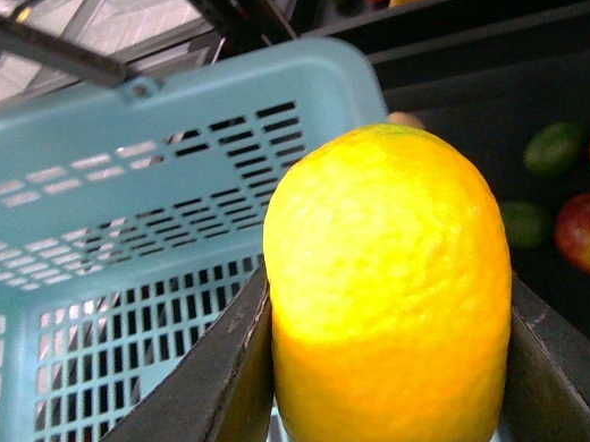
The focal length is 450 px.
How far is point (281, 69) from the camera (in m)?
0.261
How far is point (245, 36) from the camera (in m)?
0.815
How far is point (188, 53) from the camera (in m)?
0.953
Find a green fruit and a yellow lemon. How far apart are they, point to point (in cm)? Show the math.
Green fruit: at (554, 150), depth ≈ 56.0 cm
Yellow lemon: at (385, 248), depth ≈ 7.2 cm
Offset across the image ≈ 26.2 cm
Depth offset = 56.0 − 7.2 = 48.8 cm
Distance = √(offset across the image² + depth offset²) = √(26.2² + 48.8²) = 55.4 cm
